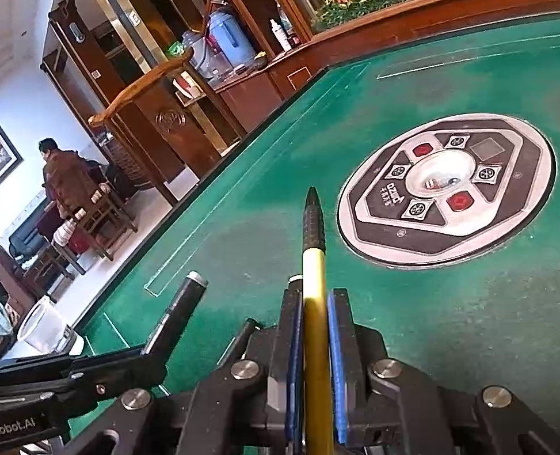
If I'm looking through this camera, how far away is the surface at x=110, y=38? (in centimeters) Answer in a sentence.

The surface at x=110, y=38 has a depth from the camera of 363.8 centimeters.

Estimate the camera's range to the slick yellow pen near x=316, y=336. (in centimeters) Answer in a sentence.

Relative to the camera, the slick yellow pen near x=316, y=336 sits at a depth of 10.8 centimeters.

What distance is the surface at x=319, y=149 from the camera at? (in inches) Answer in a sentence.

In this image, the depth of the surface at x=319, y=149 is roughly 17.4 inches.

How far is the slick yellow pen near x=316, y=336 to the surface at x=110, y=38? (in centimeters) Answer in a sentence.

The vector from the slick yellow pen near x=316, y=336 to the surface at x=110, y=38 has a length of 478.8 centimeters.

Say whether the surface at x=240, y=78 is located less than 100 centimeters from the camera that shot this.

no

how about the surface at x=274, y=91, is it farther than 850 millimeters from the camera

yes

